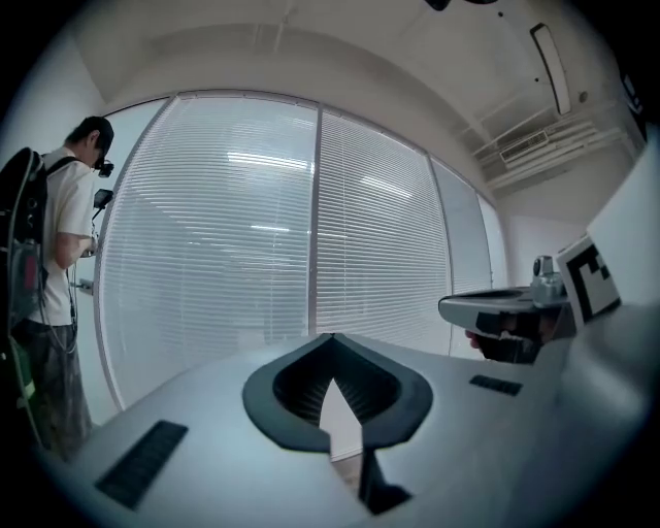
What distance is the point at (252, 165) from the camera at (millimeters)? 641
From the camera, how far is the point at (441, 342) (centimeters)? 89.8
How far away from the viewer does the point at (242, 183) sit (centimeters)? 62.1
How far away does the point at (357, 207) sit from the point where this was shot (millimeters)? 787
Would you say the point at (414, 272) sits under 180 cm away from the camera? yes
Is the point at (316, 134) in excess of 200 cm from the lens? no
